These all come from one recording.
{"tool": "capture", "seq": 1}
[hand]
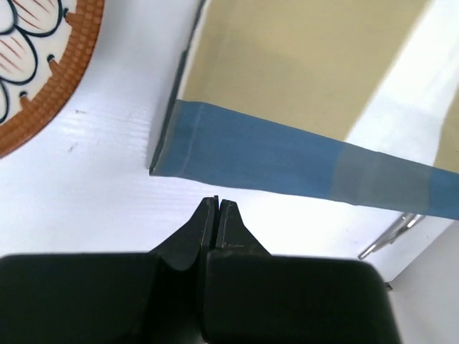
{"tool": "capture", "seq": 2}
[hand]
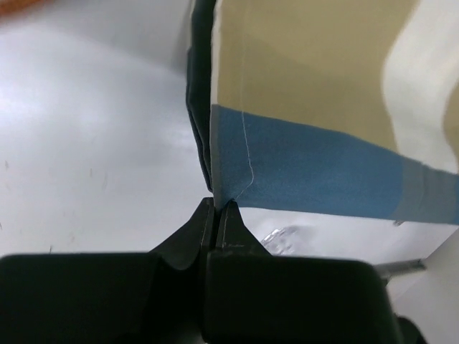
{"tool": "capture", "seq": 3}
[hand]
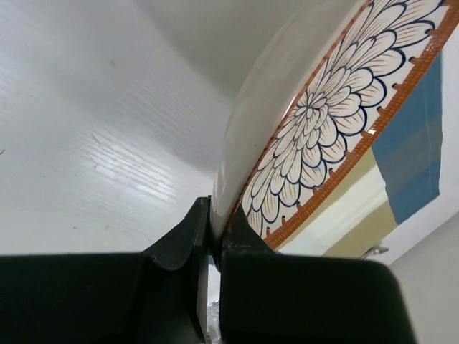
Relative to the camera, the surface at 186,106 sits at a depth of 22.0cm.
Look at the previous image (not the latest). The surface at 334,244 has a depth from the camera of 45.4cm.
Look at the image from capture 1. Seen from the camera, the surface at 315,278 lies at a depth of 3.3cm.
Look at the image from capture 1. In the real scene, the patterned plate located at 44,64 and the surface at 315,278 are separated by 14.0cm, point to point.
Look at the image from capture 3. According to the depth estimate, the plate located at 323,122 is 19.1cm from the camera.
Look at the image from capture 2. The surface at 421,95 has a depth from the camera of 29.7cm.
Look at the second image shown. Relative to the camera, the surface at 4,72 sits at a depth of 15.4cm.
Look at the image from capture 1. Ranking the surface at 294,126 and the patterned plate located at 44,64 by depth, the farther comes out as the surface at 294,126.
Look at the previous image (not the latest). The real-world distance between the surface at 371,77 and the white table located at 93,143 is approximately 24.3cm.
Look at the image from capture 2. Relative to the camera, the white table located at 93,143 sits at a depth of 19.8cm.
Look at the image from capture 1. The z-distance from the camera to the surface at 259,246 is 8.7cm.
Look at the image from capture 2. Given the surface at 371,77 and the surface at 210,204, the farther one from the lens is the surface at 371,77.
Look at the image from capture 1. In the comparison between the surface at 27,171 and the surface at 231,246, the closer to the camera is the surface at 231,246.
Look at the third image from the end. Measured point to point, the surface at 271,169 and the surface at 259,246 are 17.6cm apart.
